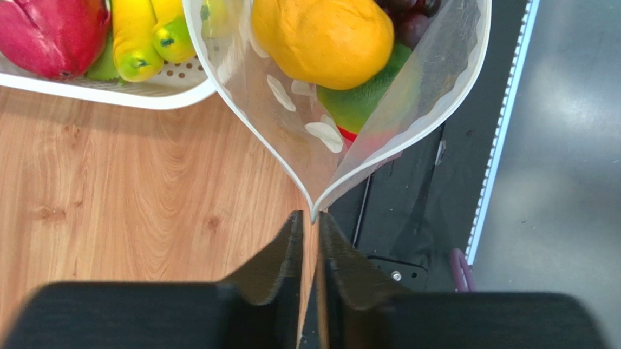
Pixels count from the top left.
please estimate depth for the orange fruit at (324, 28)
(in inches) A rough figure will do. Reply in plain English.

It's 7 in away.

Which is nearest the camera out of pixel (508, 154) and pixel (266, 281)? Reply in plain English.

Pixel (266, 281), by the look of it.

Depth reading at the wood table at (84, 206)? (in inches) A rough figure will do. Reply in plain English.

14 in, roughly.

So how far away from us is pixel (583, 205) in this picture? (in inches) A rough figure will do. Reply in plain English.

It's 15 in away.

What's nearer the camera in this picture, pixel (178, 180) or pixel (83, 59)? Reply in plain English.

Pixel (83, 59) sits closer.

Estimate the camera's range to pixel (368, 213). (in inches) A rough figure will do. Reply in plain English.

Roughly 15 in.

Depth reading at pixel (498, 251)? (in inches) A rough figure will do. Reply in plain English.

Its depth is about 15 in.

